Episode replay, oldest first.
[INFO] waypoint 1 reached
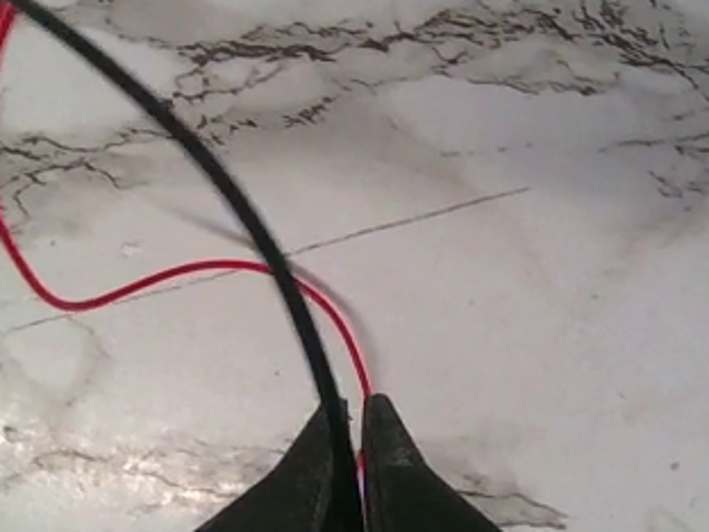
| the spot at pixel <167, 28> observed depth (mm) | 202 |
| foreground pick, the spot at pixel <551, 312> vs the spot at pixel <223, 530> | spot at pixel <223, 530> |
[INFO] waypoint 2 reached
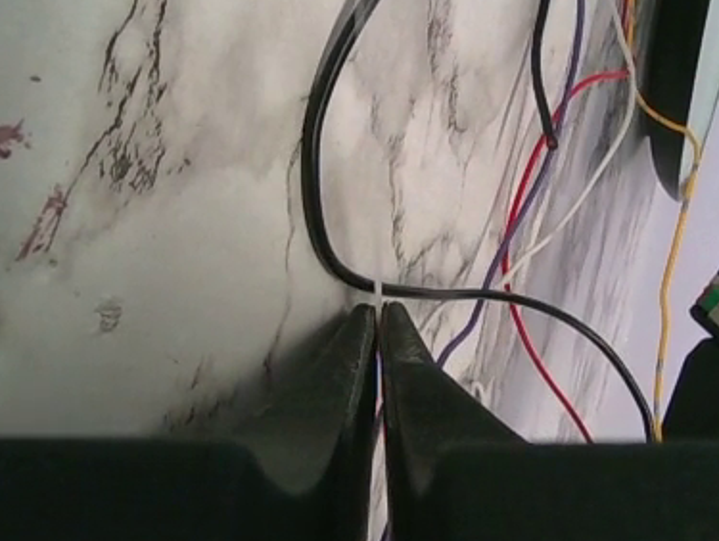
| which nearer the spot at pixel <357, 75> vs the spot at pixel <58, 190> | spot at pixel <58, 190> |
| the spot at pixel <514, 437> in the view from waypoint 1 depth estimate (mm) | 221 |
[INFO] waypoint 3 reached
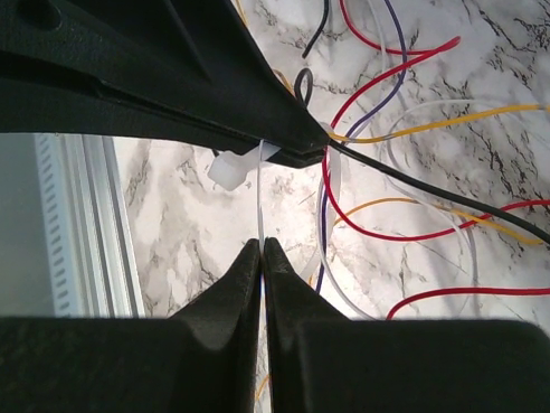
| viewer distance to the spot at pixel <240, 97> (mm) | 118 |
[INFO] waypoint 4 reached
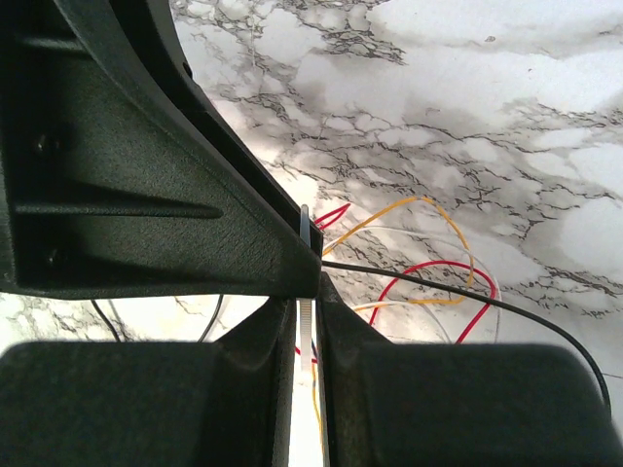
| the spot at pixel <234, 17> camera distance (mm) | 321 |
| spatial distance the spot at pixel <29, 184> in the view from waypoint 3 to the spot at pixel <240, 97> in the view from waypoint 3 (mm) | 410 |
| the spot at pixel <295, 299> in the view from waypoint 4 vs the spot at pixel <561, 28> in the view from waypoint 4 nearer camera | spot at pixel <295, 299> in the view from waypoint 4 |
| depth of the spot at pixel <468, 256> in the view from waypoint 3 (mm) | 200 |
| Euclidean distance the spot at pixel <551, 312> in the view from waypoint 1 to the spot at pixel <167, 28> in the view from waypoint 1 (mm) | 110 |
